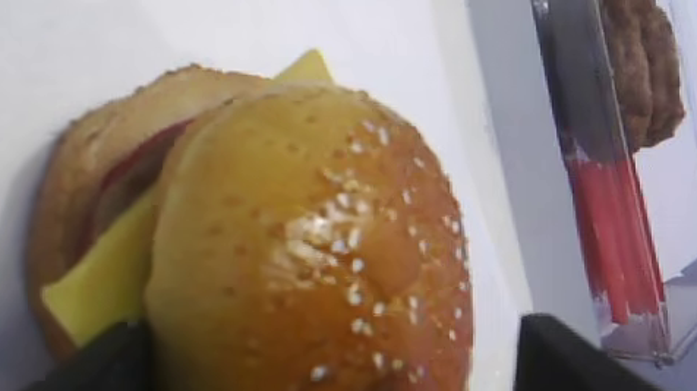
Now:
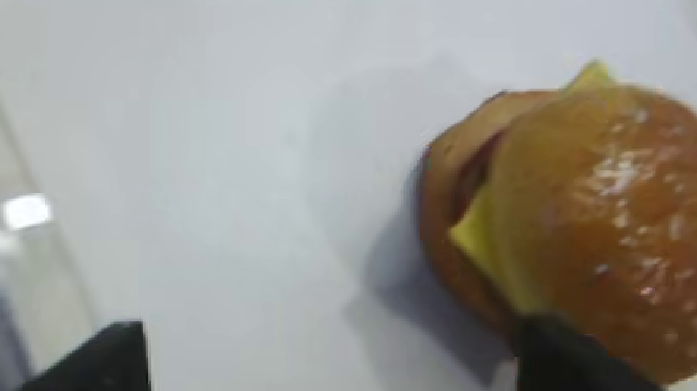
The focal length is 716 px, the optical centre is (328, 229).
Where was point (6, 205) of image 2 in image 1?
out of view
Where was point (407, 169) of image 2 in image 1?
[26, 158]
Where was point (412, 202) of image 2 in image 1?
[26, 213]
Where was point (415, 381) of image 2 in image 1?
out of view
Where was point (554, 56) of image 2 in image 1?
[278, 33]
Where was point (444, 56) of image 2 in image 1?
out of view
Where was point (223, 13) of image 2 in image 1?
out of view
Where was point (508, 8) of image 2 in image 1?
out of view
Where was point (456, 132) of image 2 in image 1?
[109, 113]
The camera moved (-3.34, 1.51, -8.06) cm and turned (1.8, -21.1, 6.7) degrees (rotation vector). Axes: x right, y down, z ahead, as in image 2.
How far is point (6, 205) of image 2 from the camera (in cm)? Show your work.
In image 1: out of view, so can't triangulate
Estimated depth ≈ 19.3 cm
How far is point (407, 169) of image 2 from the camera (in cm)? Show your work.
In image 1: (26, 158)
Lens distortion: small
Corrected for the turn = (26, 158) rotated by (-1.8, 21.1, -6.7) degrees = (301, 204)
Shift in x = 301 - 407 = -106 px
Pixels from centre = 301 - 328 = -27 px
Depth = (focal length × move right - pixels from centre × move ahead) / shift = (716 × (-3.34) - (-27) × (-8.06)) / (-106) = (-2391.44 - 217.62) / (-106) = -2609.06 / (-106) = 24.6 cm
